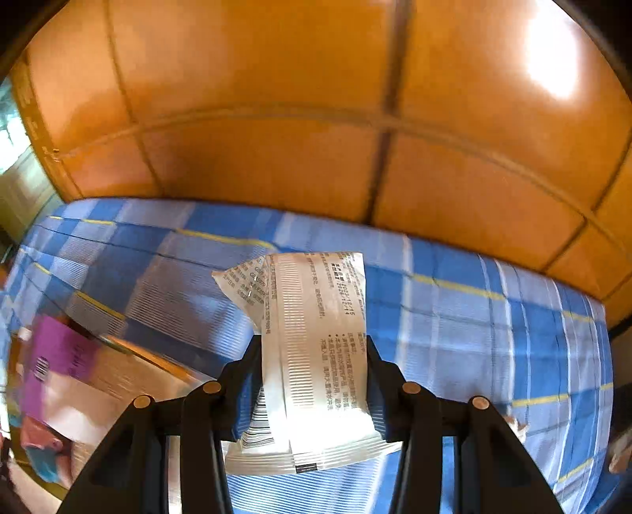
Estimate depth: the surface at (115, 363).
14 centimetres.
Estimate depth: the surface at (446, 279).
29 centimetres.
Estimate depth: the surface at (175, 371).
14 centimetres.
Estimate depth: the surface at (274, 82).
20 centimetres.
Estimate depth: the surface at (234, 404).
7 centimetres.
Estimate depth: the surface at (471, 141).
20 centimetres.
